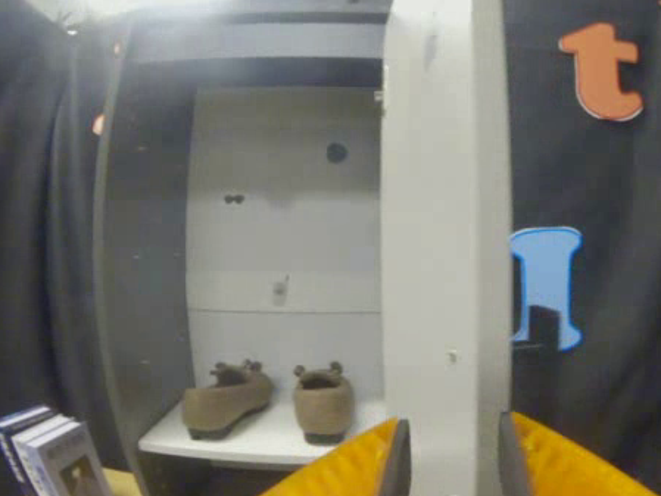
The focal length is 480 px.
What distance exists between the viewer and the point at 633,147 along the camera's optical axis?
2.775 feet

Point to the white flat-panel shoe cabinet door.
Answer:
(445, 271)

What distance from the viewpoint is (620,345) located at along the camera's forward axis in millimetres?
832

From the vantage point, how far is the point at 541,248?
888 millimetres

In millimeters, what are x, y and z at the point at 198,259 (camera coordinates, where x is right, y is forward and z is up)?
(-238, 840, -25)

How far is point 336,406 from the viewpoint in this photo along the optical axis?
603mm

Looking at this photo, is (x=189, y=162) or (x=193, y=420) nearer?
(x=193, y=420)

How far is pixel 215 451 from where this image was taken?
0.553 m

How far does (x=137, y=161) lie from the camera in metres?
0.623

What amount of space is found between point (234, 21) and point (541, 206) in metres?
0.692

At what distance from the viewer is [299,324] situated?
2.719 feet

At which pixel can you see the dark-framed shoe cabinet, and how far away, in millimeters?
(150,242), 679 millimeters

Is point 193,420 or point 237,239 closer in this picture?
point 193,420

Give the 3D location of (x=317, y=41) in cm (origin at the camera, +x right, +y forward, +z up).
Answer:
(-3.0, 56.7, 29.8)

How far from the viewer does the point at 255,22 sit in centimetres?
56.9

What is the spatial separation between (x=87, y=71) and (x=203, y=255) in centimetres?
80.1

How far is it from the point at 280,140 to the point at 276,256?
0.235 meters

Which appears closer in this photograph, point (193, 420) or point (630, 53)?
point (193, 420)

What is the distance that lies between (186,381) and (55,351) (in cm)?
57.4
